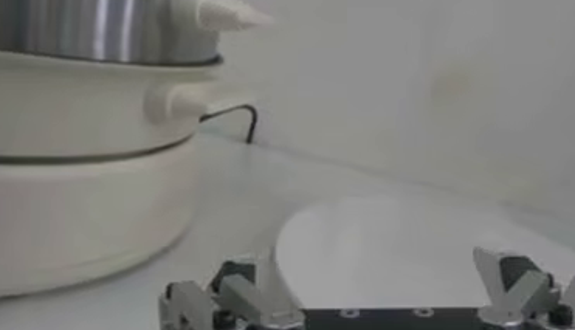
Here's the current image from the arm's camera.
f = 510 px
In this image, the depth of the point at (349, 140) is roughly 71 centimetres.
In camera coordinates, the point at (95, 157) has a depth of 31 centimetres.
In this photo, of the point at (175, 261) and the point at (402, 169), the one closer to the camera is the point at (175, 261).
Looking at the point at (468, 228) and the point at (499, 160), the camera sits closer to the point at (468, 228).
